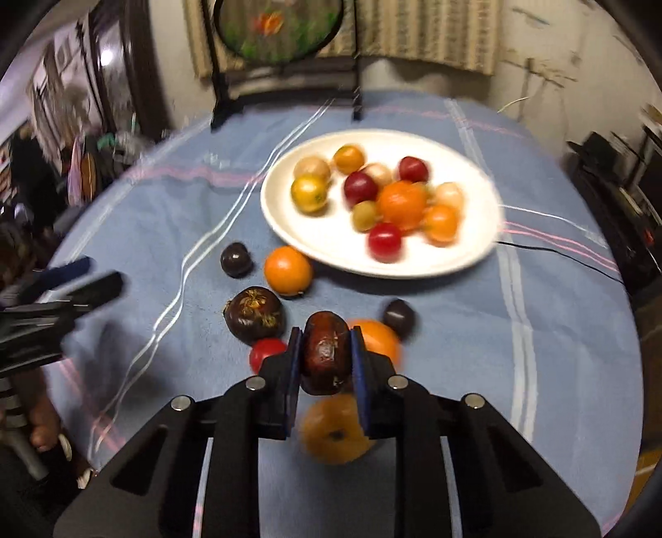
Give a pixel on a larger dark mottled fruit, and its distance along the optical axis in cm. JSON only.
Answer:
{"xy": [255, 315], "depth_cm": 17.1}

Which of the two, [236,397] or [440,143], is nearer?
[236,397]

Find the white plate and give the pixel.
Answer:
[290,224]

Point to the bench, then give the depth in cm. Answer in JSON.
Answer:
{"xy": [476, 352], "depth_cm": 15.8}

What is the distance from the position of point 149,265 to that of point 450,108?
25.63 inches

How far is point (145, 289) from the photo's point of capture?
0.216 m

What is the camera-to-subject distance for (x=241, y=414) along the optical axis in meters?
0.061

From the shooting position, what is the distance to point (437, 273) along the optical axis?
170mm

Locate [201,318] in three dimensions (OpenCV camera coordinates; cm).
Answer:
(-10.7, 4.1, 19.4)

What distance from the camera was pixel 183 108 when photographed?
3.875 ft

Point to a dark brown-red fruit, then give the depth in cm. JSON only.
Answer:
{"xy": [325, 352], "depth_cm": 10.2}

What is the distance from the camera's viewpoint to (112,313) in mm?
198

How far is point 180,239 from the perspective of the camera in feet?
0.824

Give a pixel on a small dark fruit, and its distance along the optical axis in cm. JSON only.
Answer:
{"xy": [236, 260], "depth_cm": 21.2}

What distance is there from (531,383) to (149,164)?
2.193 feet

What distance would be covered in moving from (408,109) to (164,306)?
566mm

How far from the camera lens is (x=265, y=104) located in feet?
1.651

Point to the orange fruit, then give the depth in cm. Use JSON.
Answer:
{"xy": [333, 428], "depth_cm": 11.5}

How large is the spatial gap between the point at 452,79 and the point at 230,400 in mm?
1242

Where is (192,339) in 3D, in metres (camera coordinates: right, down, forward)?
(-0.111, 0.057, 0.182)

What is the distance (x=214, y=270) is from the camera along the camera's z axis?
8.85 inches

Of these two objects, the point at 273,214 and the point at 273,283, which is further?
the point at 273,214

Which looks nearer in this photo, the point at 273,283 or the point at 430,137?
the point at 273,283
